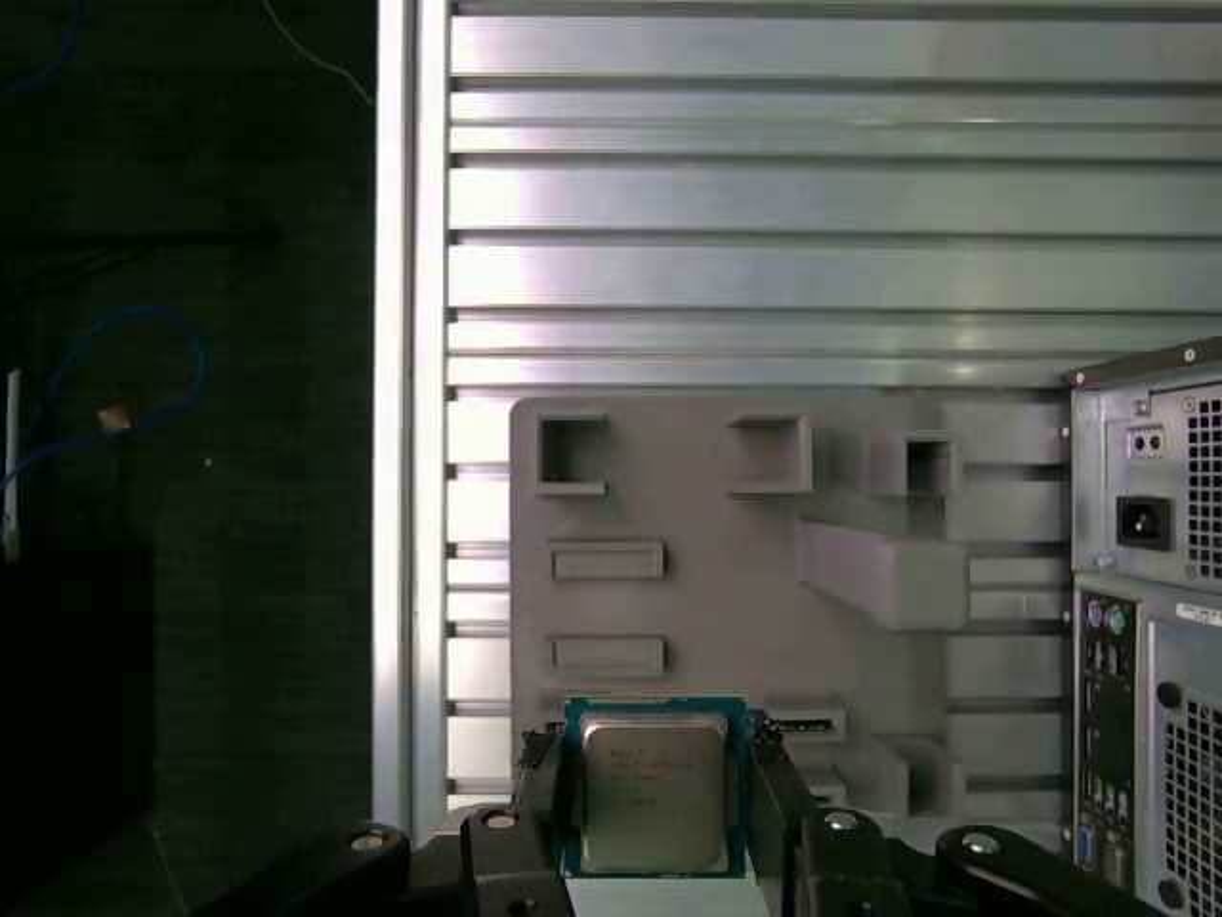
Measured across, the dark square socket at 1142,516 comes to 25 millimeters.
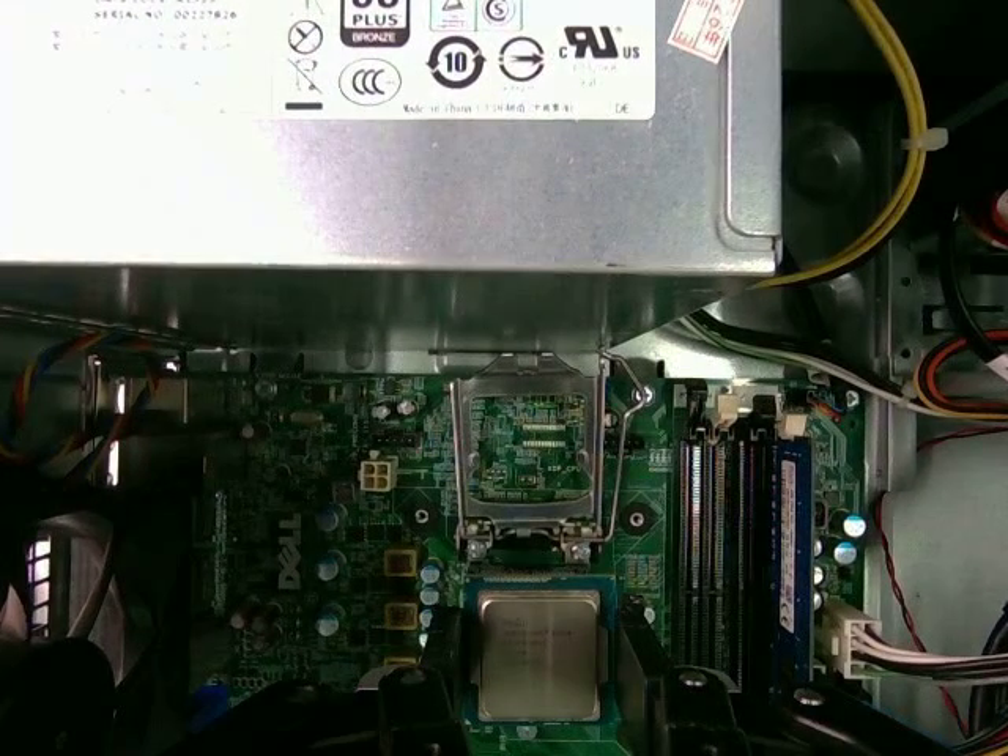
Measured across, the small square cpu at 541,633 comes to 28 millimeters.
